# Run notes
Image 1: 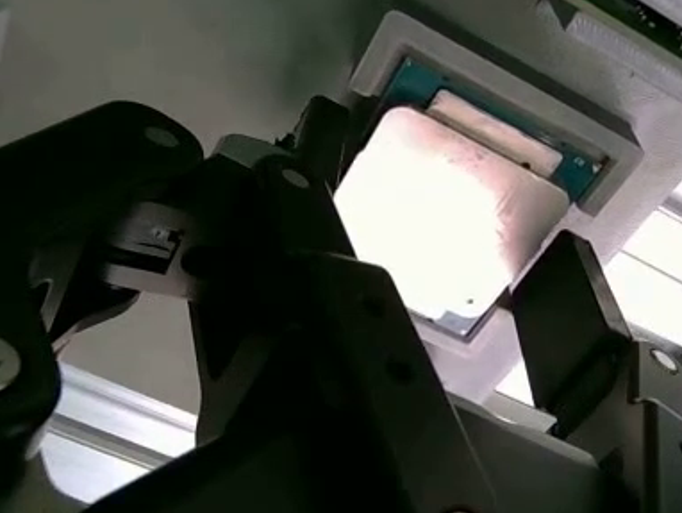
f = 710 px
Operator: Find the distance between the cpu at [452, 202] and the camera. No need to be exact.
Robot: 6 inches
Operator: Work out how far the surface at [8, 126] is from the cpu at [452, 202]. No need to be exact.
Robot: 4 inches
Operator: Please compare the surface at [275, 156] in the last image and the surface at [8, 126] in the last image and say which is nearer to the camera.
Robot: The surface at [275, 156] in the last image
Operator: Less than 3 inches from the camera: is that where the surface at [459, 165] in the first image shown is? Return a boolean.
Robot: False
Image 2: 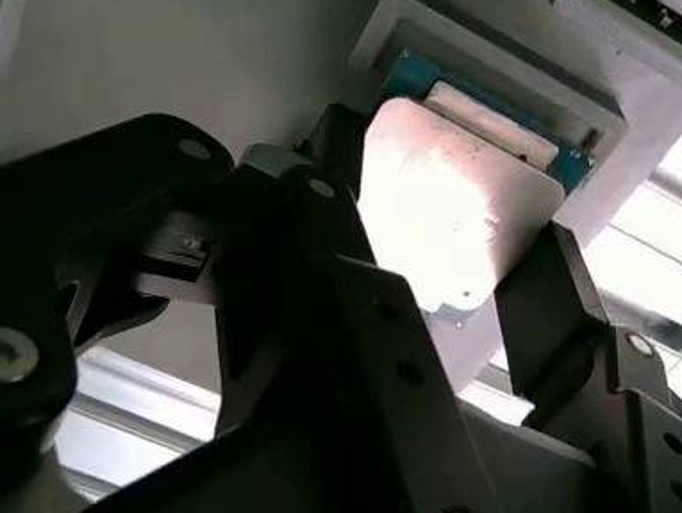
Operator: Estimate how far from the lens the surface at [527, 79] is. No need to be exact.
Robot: 6 inches
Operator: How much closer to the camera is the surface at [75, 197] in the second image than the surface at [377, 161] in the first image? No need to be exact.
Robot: 2 inches
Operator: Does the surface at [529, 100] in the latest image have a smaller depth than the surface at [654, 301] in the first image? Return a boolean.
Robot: True
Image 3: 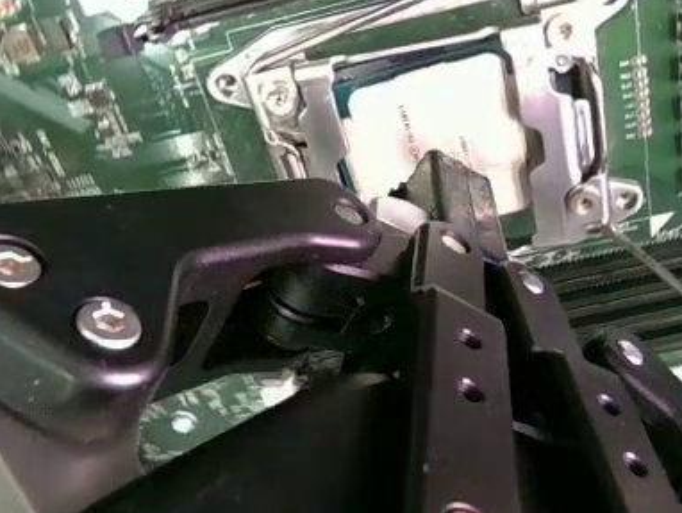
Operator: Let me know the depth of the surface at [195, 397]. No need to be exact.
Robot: 9 inches
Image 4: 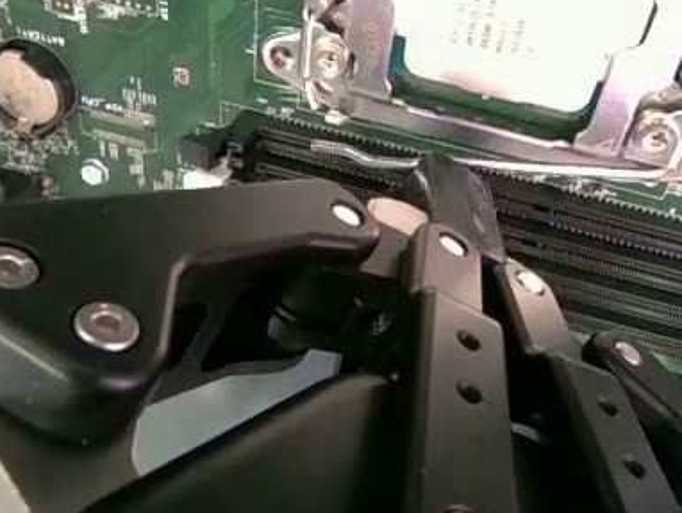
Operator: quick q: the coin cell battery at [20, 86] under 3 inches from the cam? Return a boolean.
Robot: False
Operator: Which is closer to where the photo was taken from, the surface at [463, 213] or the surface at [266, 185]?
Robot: The surface at [266, 185]
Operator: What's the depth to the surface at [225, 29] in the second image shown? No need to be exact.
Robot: 6 inches
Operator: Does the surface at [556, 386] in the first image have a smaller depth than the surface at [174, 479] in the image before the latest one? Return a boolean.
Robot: False
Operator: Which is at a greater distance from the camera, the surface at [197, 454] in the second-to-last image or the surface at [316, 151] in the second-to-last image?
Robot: The surface at [316, 151] in the second-to-last image
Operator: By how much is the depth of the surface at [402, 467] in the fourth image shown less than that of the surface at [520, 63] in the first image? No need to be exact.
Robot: 3 inches
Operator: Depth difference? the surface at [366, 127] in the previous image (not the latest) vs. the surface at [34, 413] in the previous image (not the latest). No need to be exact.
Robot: 4 inches
